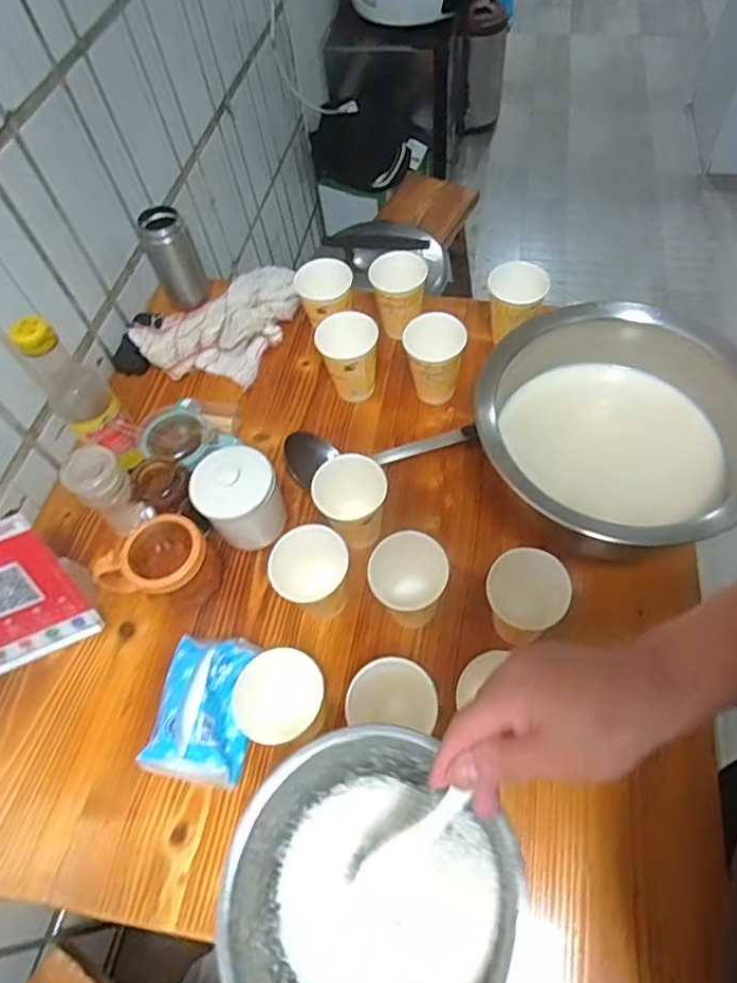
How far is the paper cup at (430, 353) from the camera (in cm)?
79.3
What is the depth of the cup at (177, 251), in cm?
89.9
